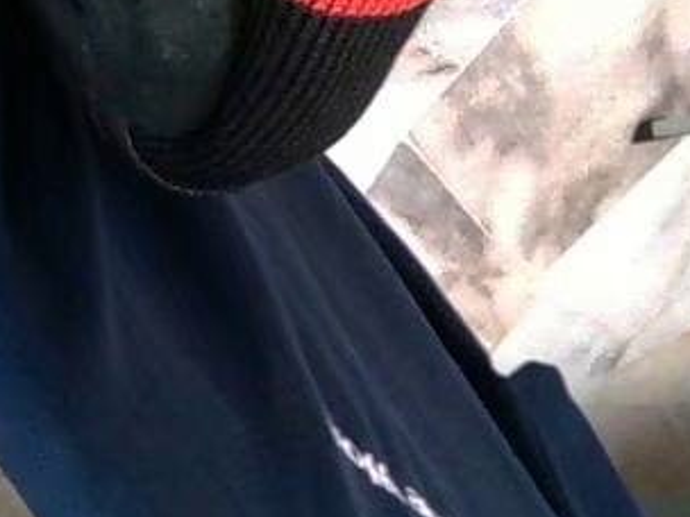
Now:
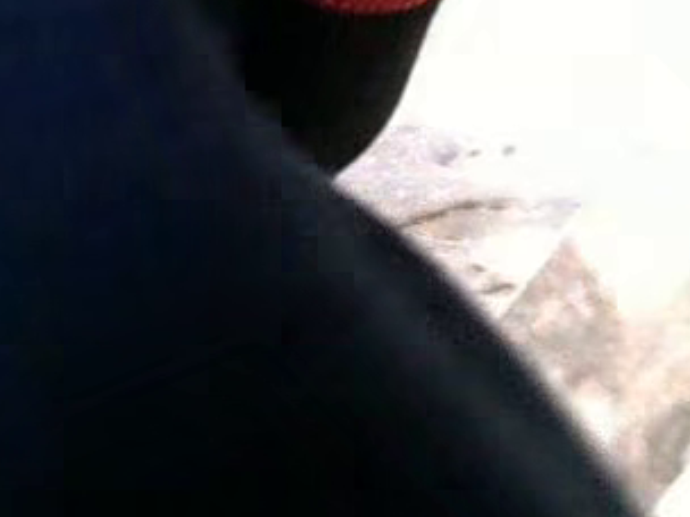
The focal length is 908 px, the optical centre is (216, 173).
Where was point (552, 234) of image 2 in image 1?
[495, 21]
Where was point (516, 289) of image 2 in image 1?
[457, 69]
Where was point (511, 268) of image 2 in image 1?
[455, 51]
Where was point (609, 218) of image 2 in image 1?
[548, 6]
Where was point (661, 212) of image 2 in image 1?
[598, 0]
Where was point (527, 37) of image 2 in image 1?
out of view
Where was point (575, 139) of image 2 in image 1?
out of view
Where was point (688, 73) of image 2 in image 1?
out of view
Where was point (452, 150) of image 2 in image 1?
out of view
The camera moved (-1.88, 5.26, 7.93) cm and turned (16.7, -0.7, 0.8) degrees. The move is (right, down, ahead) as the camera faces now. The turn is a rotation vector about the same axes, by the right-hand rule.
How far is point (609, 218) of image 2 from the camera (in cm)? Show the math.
In image 1: (548, 6)
Lens distortion: small
Without the rotation = (548, 6) rotated by (-16.7, 0.7, -0.8) degrees = (556, 268)
Parallax in x = 556 - 609 = -53 px
Pixels from centre = 556 - 216 = 340 px
Depth = (focal length * move right - pixels from centre * move ahead) / parallax = (908 * (-1.88) - 340 * 7.93) / (-53) = (-1707.04 - 2696.2) / (-53) = -4403.24 / (-53) = 83.1 cm
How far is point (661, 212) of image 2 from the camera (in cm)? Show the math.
In image 1: (598, 0)
Lens distortion: small
Without the rotation = (598, 0) rotated by (-16.7, 0.7, -0.8) degrees = (605, 261)
Parallax in x = 605 - 661 = -56 px
Pixels from centre = 605 - 216 = 389 px
Depth = (focal length * move right - pixels from centre * move ahead) / parallax = (908 * (-1.88) - 389 * 7.93) / (-56) = (-1707.04 - 3084.77) / (-56) = -4791.81 / (-56) = 85.6 cm
